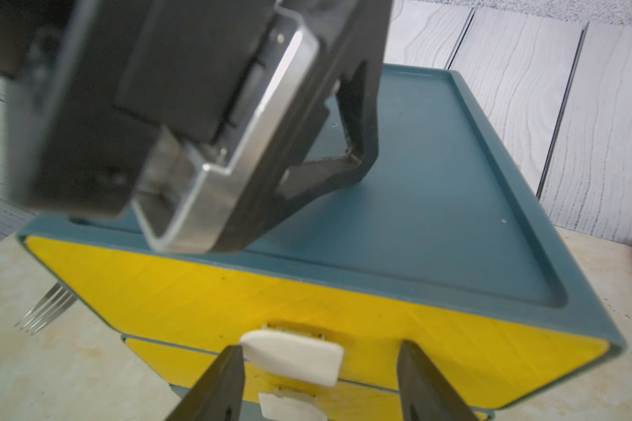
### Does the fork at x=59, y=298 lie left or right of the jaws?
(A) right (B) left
B

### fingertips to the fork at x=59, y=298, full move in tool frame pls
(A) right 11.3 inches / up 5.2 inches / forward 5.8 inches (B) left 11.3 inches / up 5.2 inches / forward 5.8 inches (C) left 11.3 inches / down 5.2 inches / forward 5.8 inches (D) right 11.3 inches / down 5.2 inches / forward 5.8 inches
C

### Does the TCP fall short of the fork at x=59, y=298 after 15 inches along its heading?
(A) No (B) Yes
A

